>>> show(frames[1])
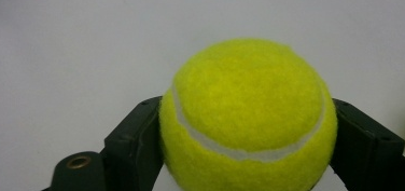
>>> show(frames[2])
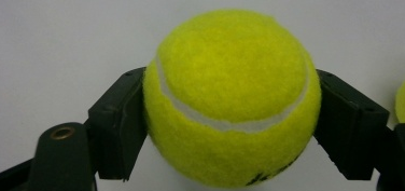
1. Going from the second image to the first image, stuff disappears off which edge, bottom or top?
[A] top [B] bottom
B
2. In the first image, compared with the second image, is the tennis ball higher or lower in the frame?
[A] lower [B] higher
A
